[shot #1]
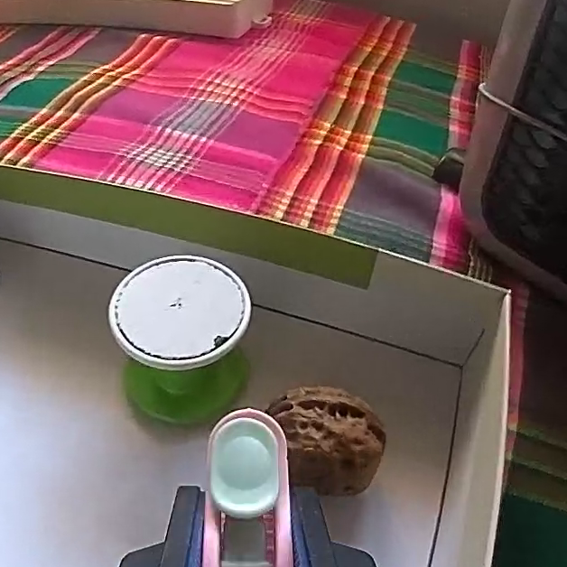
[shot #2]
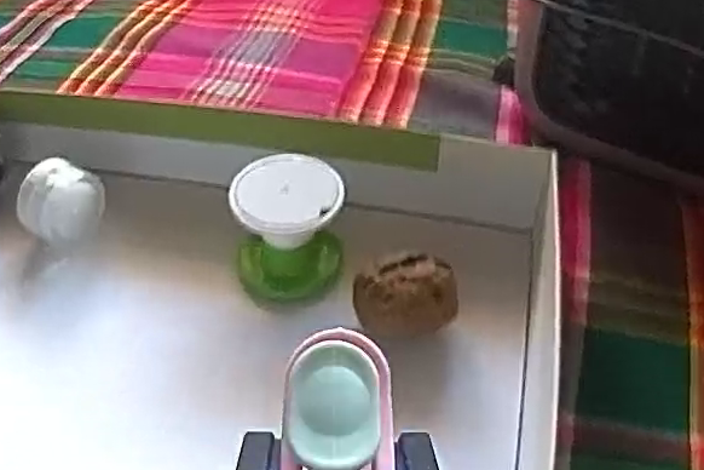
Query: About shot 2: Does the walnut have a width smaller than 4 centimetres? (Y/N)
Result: Y
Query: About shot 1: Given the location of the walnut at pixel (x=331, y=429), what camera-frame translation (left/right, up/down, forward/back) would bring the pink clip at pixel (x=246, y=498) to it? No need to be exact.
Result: right: 2 centimetres / up: 1 centimetre / forward: 1 centimetre
